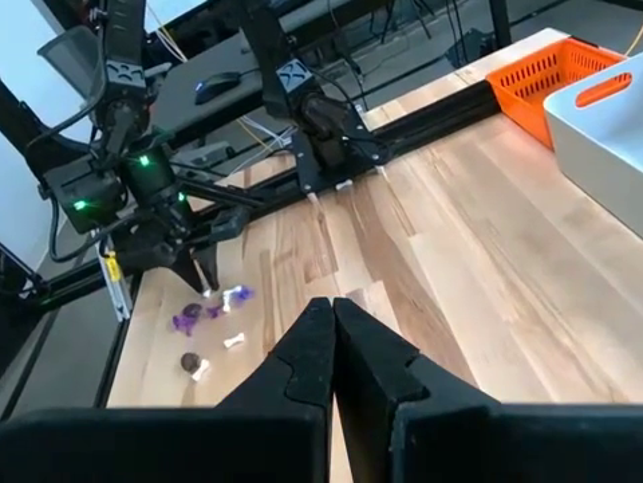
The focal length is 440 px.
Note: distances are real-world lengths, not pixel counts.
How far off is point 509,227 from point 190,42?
305.8 cm

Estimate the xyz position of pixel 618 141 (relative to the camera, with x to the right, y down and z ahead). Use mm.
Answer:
(322, -109, 489)

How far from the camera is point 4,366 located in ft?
6.881

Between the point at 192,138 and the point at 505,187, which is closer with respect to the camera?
the point at 505,187

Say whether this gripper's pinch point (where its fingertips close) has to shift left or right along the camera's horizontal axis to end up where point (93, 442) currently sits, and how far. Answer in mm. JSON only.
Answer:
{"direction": "left", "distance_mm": 22}

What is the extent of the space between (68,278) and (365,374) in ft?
2.667

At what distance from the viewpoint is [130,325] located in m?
0.603

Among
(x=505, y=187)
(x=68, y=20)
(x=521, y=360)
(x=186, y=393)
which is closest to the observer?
(x=521, y=360)

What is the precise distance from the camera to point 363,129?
67.8cm

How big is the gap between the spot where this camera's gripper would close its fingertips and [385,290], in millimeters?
368

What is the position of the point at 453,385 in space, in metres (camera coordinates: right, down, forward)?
(0.019, 0.021, 0.064)

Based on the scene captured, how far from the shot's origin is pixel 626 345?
1.109ft

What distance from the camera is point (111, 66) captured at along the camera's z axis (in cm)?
44.0

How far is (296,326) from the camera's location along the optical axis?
8.5 cm

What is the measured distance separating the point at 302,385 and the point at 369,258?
1.492 ft

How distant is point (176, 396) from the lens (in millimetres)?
471

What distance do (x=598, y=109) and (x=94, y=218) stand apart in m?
0.565

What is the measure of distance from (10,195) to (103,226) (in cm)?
267.0

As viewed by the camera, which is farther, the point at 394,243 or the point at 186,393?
the point at 394,243

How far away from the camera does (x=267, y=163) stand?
2.615 ft

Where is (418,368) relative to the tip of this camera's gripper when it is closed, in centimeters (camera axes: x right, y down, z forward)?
(1.2, 0.2, -4.0)

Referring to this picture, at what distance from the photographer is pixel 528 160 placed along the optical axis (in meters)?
0.530

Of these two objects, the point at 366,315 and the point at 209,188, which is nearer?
the point at 366,315

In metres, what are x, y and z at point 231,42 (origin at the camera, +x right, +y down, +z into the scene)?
(-0.288, -0.629, 1.350)

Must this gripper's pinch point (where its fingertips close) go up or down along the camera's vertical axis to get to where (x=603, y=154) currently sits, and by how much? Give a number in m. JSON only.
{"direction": "up", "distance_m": 0.093}

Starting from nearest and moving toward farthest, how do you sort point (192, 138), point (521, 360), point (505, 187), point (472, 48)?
point (521, 360), point (505, 187), point (192, 138), point (472, 48)

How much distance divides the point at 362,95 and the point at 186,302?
260.5cm
